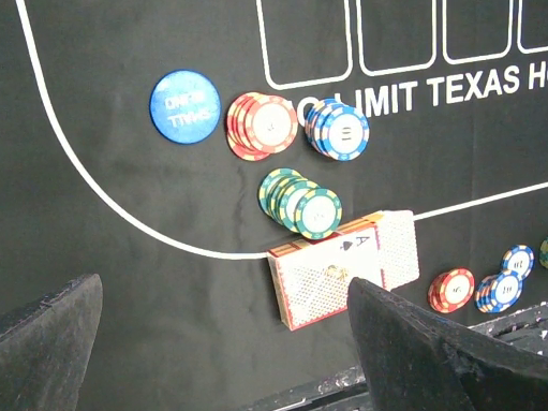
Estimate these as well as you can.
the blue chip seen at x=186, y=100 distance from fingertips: 0.178 meters
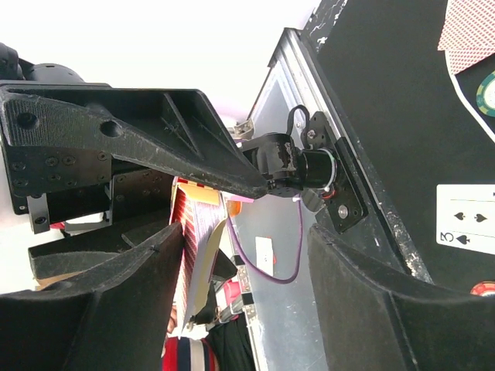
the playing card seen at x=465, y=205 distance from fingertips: 0.260 meters
